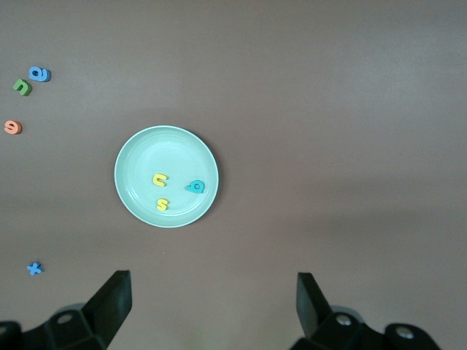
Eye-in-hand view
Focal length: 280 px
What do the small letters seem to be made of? They seem to be made of plastic or foam.
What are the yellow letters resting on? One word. Plate
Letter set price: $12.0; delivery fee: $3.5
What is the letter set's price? The letter set's price is $12.0.
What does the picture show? A round, light teal plate holding small colourful letter shapes sits on a grey-brown surface, with more shapes to the left and two black gripper fingers at the bottom.
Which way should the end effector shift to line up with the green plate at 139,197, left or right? left
